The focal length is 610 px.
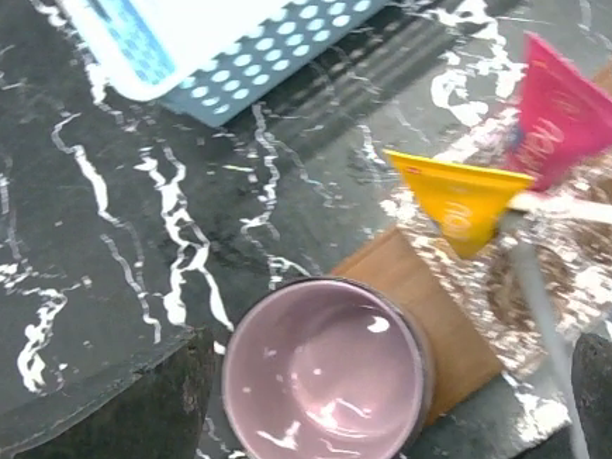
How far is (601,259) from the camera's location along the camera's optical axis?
0.771 feet

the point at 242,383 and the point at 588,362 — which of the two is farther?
the point at 242,383

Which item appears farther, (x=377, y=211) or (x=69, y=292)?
(x=69, y=292)

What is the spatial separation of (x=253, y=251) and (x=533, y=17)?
0.734 ft

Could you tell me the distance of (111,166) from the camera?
1.393 feet

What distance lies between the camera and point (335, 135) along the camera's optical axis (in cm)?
38.6

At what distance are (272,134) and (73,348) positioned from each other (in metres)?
0.189

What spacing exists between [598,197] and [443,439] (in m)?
0.176

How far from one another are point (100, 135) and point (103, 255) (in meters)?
0.080

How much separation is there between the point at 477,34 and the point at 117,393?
333 mm

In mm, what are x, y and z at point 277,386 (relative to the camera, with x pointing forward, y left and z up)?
(314, 14, -81)

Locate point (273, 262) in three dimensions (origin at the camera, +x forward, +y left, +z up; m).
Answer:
(0.385, 0.019, -0.021)

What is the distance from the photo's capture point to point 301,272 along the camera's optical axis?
0.380 metres

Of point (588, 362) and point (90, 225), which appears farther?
point (90, 225)

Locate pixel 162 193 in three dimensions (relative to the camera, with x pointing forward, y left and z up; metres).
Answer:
(0.412, 0.090, 0.022)

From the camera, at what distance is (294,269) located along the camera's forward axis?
38.1 cm

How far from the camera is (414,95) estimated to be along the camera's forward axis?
37.6 centimetres

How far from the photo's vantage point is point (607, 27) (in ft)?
1.145

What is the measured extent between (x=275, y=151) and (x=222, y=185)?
0.040 metres

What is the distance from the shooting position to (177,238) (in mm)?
405

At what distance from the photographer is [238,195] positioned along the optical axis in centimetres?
39.8

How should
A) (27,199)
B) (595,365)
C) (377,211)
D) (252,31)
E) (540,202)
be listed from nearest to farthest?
(595,365) → (540,202) → (252,31) → (377,211) → (27,199)

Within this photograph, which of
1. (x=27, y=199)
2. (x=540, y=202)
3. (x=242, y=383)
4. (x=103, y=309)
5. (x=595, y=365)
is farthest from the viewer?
(x=27, y=199)
